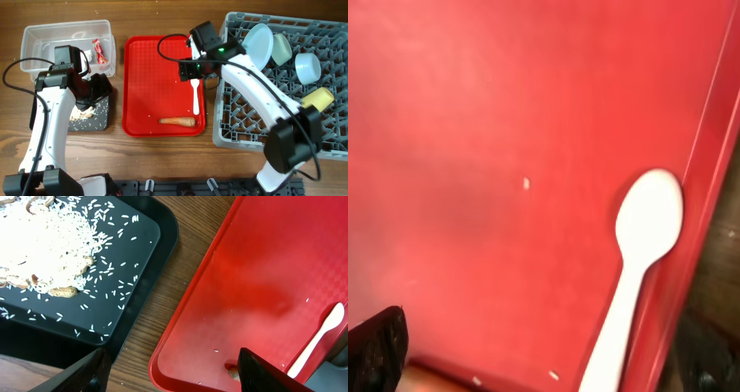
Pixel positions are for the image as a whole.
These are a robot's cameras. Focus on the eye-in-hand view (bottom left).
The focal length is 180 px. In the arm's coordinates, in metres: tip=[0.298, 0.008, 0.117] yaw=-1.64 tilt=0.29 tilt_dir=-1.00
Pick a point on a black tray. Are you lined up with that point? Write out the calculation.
Black tray: at (147, 245)
Where the gripper would land: (148, 292)
Gap right in the image ≈ -0.001 m
Gap up in the image ≈ 0.056 m
Image right, in the arm's axes = (cos(yaw), sin(yaw)) = (cos(-1.64), sin(-1.64)) = (-0.069, -0.998)
Image up, in the arm's axes = (-sin(yaw), cos(yaw)) = (0.998, -0.069)
Move = gap right × image right + gap up × image up = -0.001 × (-0.069, -0.998) + 0.056 × (0.998, -0.069) = (0.056, -0.003) m
Goal = tip + move = (0.298, 0.008) + (0.056, -0.003) = (0.354, 0.005) m
Distance to move = √(0.056² + (-0.003)²) = 0.056 m
Lined up (within 0.02 m)? 0.056 ≥ 0.02, so no
